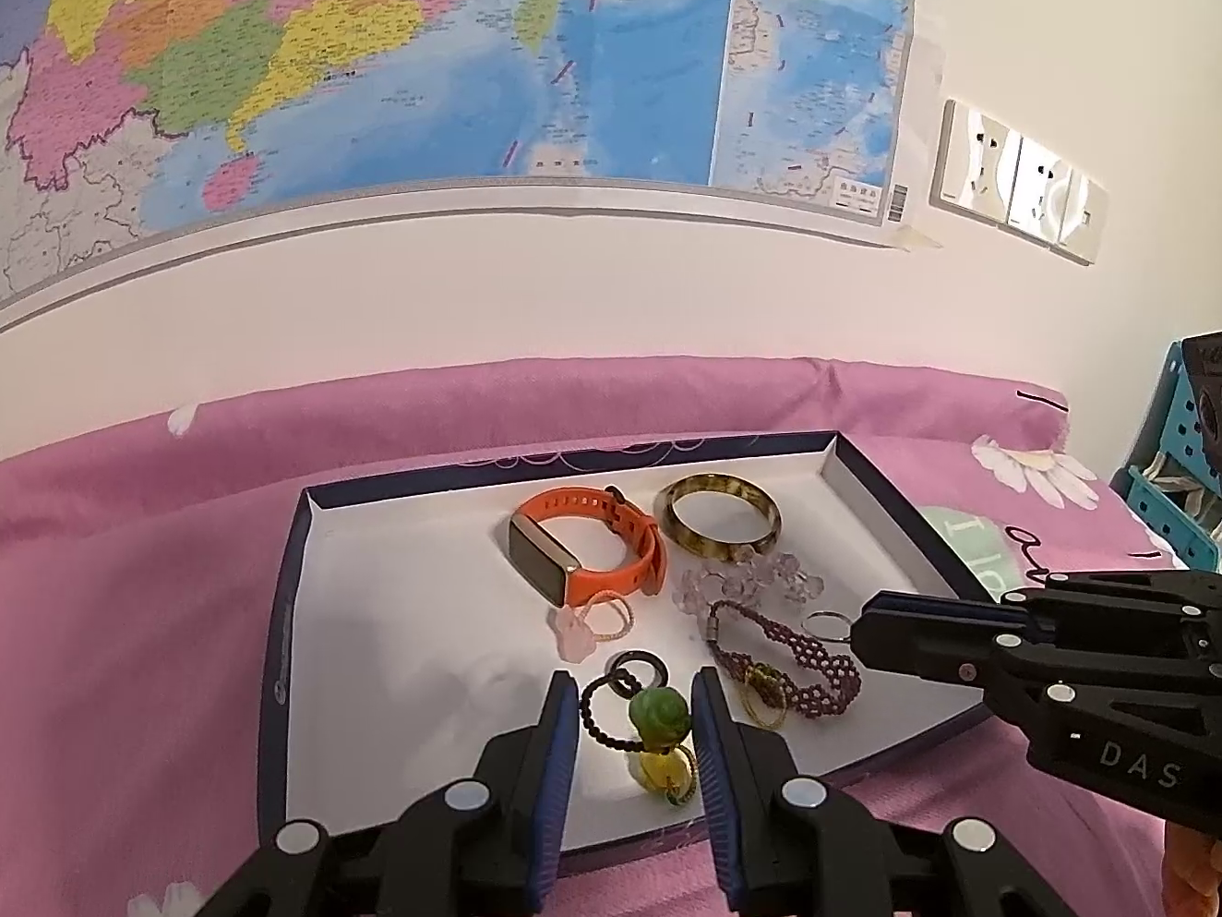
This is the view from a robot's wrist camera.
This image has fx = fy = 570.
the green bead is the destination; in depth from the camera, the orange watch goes closer
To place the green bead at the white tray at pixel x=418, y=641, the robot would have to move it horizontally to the left in the image.
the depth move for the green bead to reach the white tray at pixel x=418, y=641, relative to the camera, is farther
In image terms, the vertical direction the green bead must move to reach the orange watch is up.
